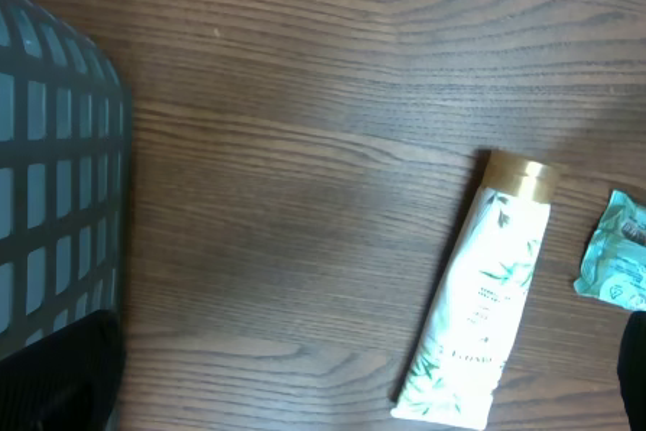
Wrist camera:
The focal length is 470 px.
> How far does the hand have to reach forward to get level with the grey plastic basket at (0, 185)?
0.081 metres
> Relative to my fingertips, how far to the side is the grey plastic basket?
left by 0.134 metres
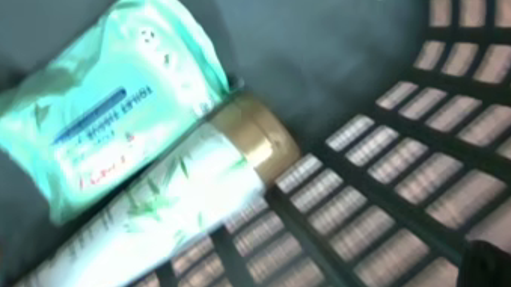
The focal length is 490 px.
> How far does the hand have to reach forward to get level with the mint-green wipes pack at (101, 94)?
0.151 metres
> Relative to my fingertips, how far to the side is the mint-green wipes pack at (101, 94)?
left by 0.053 metres
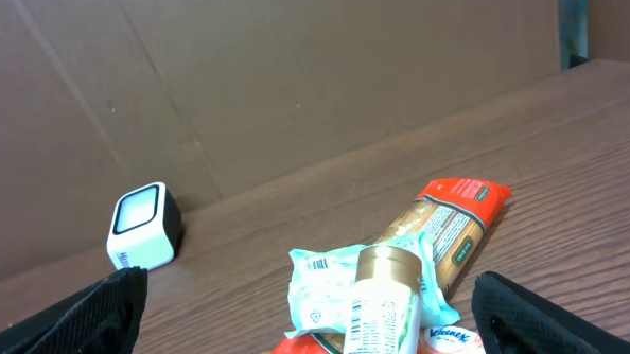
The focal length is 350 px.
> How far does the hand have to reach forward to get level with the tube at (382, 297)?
0.093 metres
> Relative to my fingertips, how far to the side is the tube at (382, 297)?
right by 0.046 metres
